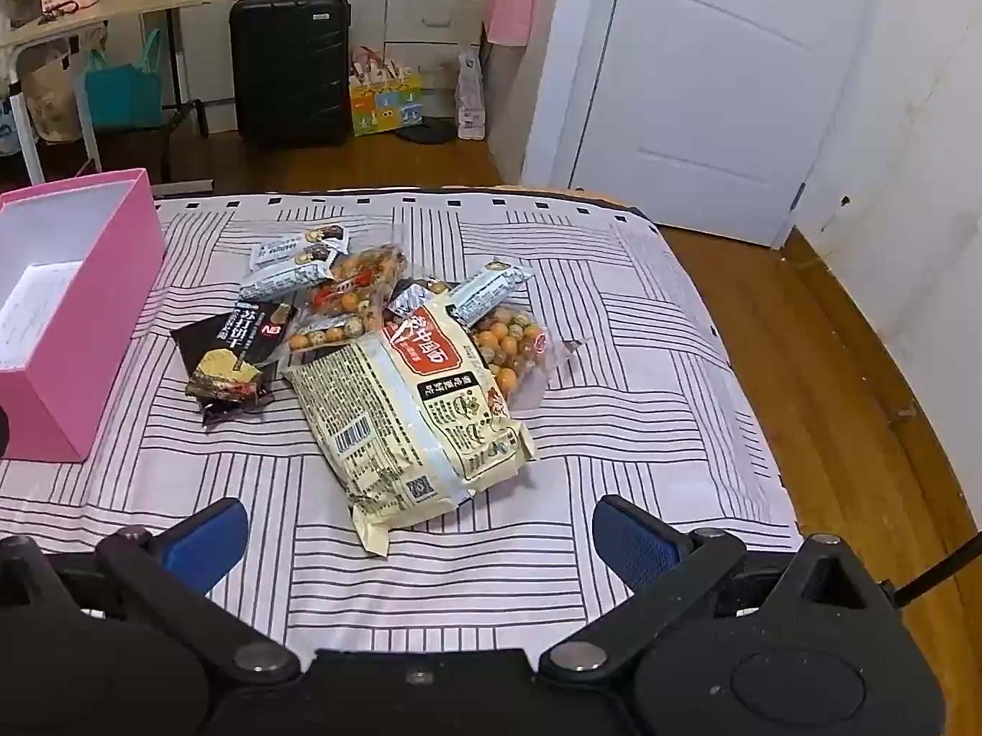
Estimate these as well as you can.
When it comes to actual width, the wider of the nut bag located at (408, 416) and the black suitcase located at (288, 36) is the black suitcase.
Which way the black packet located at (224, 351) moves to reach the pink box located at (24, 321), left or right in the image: left.
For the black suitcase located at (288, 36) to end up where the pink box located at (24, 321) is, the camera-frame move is 4 centimetres to the left, 97 centimetres down and 85 centimetres back.
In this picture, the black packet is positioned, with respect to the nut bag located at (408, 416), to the left.
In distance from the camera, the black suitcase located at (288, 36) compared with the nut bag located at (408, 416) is farther.
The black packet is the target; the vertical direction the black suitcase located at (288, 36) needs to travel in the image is down.
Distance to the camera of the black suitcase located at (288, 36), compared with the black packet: farther.
